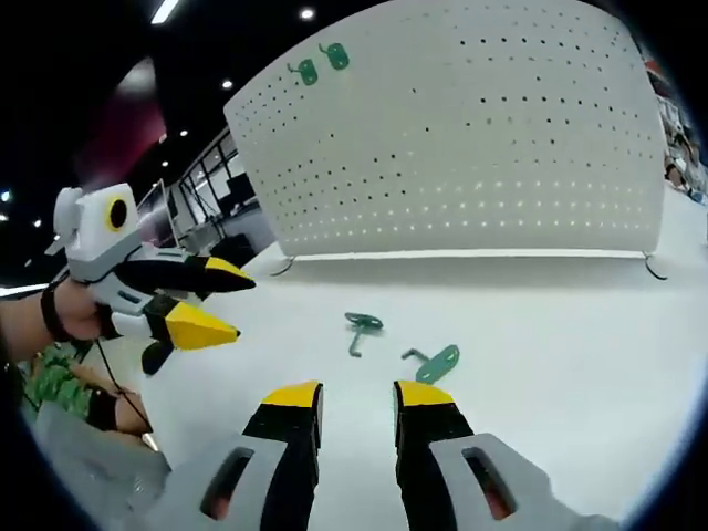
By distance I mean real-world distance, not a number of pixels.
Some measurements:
Distance, the spot at (382, 73) to the spot at (497, 267)? Tell me briefly. -> Approximately 28.3 cm.
Give me the depth of the spot at (268, 334). Answer in a sentence. -> The depth is 29.4 cm.
Depth reading at the spot at (457, 93)? Tell me briefly. -> Close to 18.6 cm.
What's the depth to the spot at (538, 303)? Tell me briefly. -> Looks like 19.0 cm.
which of the spot at (497, 267) and the spot at (417, 253) does the camera see from farther away
Answer in a sentence. -> The more distant is the spot at (417, 253).
What is the range offset of the spot at (274, 271) behind the spot at (382, 73)? Tell me briefly. -> 27.0 cm more distance.
